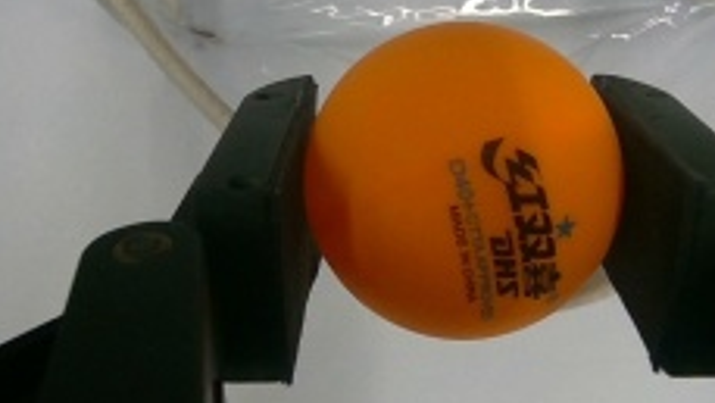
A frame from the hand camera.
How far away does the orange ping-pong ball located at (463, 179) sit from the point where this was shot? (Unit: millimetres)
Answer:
~79 mm
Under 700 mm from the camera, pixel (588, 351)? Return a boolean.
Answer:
true
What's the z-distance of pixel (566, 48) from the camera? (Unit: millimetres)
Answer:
~304 mm
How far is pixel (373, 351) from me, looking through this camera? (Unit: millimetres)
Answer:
~345 mm
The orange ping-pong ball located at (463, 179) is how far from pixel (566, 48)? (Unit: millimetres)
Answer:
~249 mm
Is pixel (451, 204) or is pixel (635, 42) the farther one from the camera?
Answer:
pixel (635, 42)
